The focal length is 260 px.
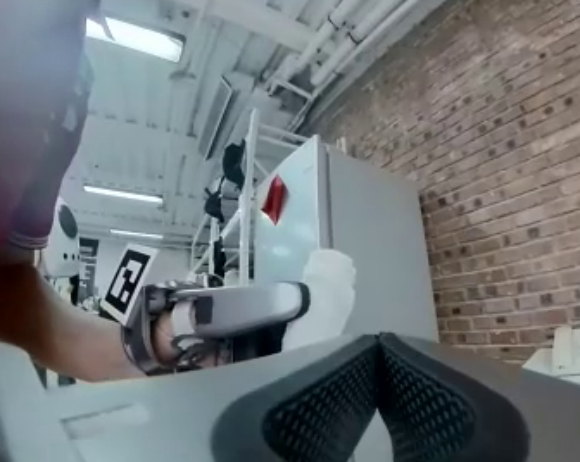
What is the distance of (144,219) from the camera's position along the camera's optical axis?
621.3 cm

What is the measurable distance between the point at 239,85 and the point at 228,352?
2.288m

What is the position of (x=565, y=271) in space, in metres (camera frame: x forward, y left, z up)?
(0.511, -0.827, -0.151)

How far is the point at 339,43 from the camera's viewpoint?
1.476m

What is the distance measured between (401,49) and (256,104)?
1298 millimetres

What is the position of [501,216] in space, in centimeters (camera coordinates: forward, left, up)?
(73.2, -75.0, 4.5)

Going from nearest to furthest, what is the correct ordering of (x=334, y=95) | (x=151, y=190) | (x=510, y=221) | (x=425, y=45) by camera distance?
(x=510, y=221) < (x=425, y=45) < (x=334, y=95) < (x=151, y=190)

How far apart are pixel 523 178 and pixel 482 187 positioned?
6.75 inches

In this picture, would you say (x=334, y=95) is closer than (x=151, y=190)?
Yes

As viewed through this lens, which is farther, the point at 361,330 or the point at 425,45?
the point at 425,45

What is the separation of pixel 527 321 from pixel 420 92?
1.205 meters

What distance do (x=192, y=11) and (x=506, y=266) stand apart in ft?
8.119

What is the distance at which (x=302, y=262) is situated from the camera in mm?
787

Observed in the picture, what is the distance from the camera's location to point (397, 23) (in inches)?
47.85

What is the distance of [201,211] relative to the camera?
5.840 metres

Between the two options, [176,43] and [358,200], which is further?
[176,43]

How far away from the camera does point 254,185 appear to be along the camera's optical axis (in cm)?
141.3

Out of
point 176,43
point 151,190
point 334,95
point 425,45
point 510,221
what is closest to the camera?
point 510,221

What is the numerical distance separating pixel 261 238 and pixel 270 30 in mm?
1494

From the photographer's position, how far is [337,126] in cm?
188.0

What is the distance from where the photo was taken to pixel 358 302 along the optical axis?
0.738 metres

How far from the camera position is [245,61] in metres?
2.088

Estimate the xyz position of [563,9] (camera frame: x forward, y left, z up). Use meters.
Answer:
(0.425, -0.967, 0.888)
